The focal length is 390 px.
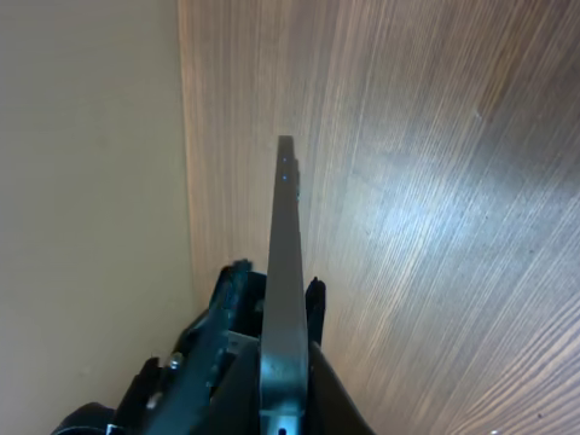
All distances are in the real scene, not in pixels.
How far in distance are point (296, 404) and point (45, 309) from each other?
0.598 meters

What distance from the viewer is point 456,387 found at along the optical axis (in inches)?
17.77

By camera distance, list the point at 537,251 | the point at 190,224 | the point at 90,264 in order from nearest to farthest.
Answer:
the point at 537,251, the point at 90,264, the point at 190,224

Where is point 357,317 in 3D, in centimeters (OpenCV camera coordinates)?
(8.7, 13.0, 51.2)

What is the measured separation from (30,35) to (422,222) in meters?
0.430

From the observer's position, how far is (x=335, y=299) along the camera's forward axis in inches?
20.69

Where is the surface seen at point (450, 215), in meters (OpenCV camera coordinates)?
(0.148, -0.002, 0.366)

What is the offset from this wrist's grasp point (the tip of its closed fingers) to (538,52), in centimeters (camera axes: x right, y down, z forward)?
(17.3, -14.8, 17.6)

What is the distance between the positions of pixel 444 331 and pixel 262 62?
35.7 cm

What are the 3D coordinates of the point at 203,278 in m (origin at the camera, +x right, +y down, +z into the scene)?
(-0.168, 0.119, 0.760)

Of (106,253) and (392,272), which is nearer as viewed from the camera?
(392,272)

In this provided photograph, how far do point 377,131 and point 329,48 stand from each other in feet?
0.298

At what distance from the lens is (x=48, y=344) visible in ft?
1.911

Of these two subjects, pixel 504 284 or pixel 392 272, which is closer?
pixel 504 284

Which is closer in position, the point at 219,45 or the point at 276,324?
the point at 276,324

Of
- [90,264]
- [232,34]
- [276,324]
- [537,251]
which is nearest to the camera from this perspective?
[276,324]

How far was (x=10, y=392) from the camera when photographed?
1.857 ft

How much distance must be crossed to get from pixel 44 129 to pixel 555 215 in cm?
50.9

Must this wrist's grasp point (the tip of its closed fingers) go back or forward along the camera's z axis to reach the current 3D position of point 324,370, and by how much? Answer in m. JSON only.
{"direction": "back", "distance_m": 0.019}

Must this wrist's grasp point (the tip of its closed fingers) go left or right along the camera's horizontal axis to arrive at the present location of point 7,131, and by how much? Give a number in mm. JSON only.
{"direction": "left", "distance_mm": 296}

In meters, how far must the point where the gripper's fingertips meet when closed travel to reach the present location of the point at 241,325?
0.134

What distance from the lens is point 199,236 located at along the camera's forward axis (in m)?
0.697

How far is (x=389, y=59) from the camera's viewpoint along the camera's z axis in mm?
340

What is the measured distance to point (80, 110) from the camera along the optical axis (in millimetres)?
454

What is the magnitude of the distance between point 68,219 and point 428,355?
484 millimetres

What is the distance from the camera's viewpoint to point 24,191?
0.448m

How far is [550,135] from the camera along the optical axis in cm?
28.7
